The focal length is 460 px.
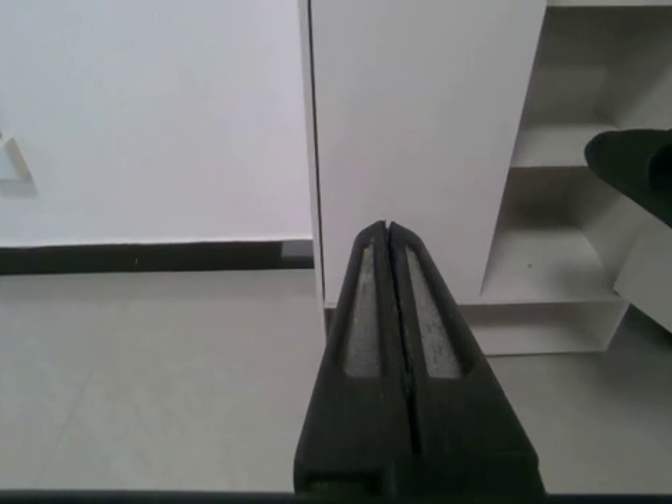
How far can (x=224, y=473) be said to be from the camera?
0.577 metres

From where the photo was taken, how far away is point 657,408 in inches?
25.18

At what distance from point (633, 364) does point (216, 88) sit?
77.1 centimetres

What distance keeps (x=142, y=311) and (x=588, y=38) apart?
2.655ft

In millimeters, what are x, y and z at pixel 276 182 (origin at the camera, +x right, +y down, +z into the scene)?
(-99, -115, 764)

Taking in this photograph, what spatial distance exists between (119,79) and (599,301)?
0.755m

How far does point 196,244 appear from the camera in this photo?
0.820 meters

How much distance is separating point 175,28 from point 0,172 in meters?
0.366

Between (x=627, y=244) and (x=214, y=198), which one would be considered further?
(x=214, y=198)

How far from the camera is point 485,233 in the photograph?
556mm

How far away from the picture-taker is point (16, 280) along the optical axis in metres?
0.837

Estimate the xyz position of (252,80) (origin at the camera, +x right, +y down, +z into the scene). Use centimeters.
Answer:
(-12.1, -25.1, 67.0)

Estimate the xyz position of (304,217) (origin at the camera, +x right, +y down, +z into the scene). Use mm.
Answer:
(-55, -60, 804)

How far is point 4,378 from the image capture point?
0.689 meters

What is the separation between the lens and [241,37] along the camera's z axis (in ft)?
2.091

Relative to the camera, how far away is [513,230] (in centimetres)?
73.8

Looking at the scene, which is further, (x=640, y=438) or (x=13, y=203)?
(x=13, y=203)

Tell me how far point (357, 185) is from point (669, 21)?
42.7cm

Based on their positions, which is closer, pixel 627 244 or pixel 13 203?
pixel 627 244

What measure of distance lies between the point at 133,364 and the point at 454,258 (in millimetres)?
506

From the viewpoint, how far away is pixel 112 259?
0.827 meters
